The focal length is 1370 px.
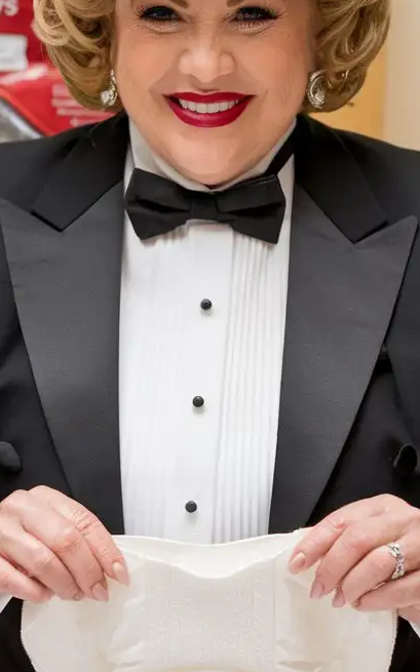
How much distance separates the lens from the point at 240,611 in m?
1.16

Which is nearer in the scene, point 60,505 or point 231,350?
point 60,505

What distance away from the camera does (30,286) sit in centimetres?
138

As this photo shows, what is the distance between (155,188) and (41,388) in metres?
0.24

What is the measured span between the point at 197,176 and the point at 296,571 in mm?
425

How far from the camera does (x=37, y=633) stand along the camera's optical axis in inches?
46.6

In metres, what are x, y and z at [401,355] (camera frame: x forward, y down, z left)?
(1.37, 0.02, -0.19)

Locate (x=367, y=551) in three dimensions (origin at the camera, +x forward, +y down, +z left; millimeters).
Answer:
(1125, 178, -130)

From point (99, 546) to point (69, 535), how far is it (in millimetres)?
27

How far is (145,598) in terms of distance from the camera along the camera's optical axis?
1154mm

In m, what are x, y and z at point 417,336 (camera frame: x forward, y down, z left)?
(1.37, 0.00, -0.21)

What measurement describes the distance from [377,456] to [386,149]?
38 cm

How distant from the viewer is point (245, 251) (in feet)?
4.61

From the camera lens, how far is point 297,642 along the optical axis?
3.83ft

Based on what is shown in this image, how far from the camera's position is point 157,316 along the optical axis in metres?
1.38

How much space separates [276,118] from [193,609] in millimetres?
504

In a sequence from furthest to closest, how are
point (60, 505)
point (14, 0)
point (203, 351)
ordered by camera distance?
point (14, 0)
point (203, 351)
point (60, 505)

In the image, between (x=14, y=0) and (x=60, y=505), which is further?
(x=14, y=0)

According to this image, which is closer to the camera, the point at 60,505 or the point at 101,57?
the point at 60,505

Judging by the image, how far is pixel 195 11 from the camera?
1.32 m

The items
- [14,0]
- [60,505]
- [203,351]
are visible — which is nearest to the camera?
[60,505]

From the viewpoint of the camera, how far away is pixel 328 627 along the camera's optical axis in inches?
46.6

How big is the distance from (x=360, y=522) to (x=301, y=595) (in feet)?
0.29
